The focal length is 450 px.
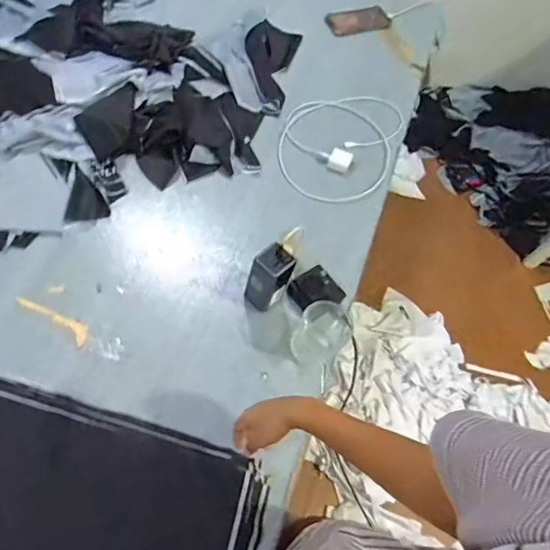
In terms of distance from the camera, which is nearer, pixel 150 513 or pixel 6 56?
pixel 150 513

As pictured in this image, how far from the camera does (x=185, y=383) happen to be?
71.0cm

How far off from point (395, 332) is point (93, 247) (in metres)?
1.162

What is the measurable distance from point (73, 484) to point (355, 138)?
2.982 feet

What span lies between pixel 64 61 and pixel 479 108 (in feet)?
6.180

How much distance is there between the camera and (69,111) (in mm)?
906

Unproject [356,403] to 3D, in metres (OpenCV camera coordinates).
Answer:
(0.243, 0.408, 1.448)

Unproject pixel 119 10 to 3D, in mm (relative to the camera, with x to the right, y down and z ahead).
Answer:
(-403, -674, 1130)

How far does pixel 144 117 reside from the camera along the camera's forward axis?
0.948 metres

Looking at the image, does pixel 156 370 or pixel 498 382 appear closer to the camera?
pixel 156 370

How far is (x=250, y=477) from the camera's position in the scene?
25.45 inches

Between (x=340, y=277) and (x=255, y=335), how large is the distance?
21.9 centimetres

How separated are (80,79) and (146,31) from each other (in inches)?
9.07

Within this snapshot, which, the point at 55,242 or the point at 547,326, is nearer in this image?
the point at 55,242

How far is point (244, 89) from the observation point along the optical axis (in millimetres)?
1081

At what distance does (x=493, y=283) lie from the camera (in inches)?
68.90

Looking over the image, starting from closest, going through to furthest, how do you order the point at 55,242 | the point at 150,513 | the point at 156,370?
the point at 150,513
the point at 156,370
the point at 55,242

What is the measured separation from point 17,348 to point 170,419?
0.287 metres

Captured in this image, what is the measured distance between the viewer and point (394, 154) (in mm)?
1072

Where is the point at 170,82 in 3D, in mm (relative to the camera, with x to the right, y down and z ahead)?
(-253, -452, 1052)

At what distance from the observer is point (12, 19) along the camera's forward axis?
41.80 inches

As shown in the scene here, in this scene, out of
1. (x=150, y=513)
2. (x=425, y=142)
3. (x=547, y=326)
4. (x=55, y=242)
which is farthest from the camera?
(x=425, y=142)

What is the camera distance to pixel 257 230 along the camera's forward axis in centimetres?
89.3
